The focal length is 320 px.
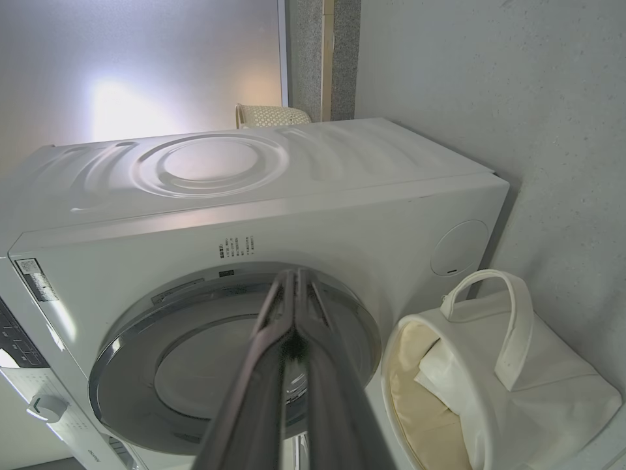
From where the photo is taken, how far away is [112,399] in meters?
0.469

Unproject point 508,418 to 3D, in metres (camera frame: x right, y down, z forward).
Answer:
(0.230, 0.217, 0.386)

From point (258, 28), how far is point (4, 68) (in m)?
0.853

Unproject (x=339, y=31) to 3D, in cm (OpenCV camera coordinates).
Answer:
(7.7, -60.6, 95.5)

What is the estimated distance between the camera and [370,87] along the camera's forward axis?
1.018 m

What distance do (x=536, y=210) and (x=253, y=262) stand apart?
0.452m

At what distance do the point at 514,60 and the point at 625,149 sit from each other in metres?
0.231

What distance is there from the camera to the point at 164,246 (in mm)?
408

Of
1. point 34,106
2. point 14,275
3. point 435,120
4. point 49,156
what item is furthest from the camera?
point 34,106

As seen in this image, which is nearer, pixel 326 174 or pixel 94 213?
pixel 94 213

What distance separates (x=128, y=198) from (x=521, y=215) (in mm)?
623

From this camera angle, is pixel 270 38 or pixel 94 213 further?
pixel 270 38

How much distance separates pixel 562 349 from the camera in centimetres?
46.5

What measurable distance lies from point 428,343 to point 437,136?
17.78 inches

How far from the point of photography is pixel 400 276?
555mm

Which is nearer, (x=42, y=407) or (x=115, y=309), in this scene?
(x=115, y=309)

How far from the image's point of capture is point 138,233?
390 mm

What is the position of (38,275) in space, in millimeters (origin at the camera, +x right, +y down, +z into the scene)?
(-342, 50, 375)

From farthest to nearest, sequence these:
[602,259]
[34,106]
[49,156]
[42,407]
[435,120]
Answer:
[34,106] → [435,120] → [49,156] → [42,407] → [602,259]

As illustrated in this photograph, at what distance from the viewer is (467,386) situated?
1.301 feet

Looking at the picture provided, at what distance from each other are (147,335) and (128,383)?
4.26 inches

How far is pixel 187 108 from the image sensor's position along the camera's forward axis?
120.6 centimetres

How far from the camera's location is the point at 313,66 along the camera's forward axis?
106.9cm
